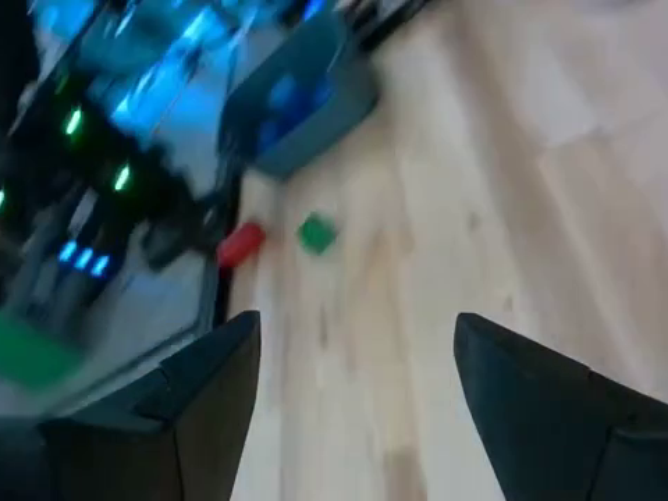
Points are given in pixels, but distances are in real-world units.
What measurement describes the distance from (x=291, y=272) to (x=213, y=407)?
1.345ft

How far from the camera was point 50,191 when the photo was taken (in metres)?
0.36

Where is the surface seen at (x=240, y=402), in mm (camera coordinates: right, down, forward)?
(-18, 29, 86)

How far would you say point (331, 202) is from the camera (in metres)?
0.49

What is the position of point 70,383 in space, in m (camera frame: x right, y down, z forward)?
(-1.950, 0.981, 3.235)

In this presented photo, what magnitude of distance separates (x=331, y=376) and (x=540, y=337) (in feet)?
0.56

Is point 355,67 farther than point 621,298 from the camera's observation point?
Yes

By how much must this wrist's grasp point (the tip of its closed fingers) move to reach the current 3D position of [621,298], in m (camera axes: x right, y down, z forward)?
(0.156, 0.007, 0.148)

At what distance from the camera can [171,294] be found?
271.5 cm

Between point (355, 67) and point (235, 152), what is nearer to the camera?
point (355, 67)

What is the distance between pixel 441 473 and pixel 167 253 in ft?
0.90

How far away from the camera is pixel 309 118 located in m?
0.50

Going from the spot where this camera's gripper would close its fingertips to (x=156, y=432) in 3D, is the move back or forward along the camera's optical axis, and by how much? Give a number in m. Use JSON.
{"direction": "back", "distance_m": 0.056}

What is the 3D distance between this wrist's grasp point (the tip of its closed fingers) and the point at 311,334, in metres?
0.31

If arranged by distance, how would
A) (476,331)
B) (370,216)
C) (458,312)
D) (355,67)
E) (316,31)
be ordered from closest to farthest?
(476,331)
(458,312)
(370,216)
(355,67)
(316,31)

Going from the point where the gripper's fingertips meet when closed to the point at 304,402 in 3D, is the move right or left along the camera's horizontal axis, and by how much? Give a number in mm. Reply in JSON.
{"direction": "left", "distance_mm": 33}

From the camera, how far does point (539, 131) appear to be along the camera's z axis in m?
0.35

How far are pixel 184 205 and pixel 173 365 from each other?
0.37m

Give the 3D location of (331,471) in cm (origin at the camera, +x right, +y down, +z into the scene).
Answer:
(-0.2, 16.6, 33.6)

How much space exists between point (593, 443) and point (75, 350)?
3827mm

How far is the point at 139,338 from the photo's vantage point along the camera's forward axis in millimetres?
2752

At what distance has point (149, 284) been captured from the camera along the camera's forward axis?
9.904ft

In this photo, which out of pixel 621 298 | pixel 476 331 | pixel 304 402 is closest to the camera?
pixel 476 331

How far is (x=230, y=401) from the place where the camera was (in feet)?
0.26

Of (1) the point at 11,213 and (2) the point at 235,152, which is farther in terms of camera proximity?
(2) the point at 235,152

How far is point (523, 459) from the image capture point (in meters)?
0.08

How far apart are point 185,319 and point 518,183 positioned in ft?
7.73
